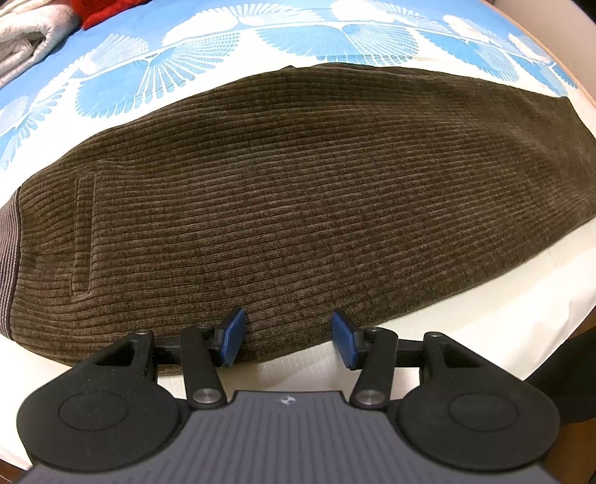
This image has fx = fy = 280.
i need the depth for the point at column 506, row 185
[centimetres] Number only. 21.0
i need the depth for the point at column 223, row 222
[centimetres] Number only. 18.8
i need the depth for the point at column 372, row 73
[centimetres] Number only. 24.0
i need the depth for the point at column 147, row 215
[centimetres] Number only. 18.4
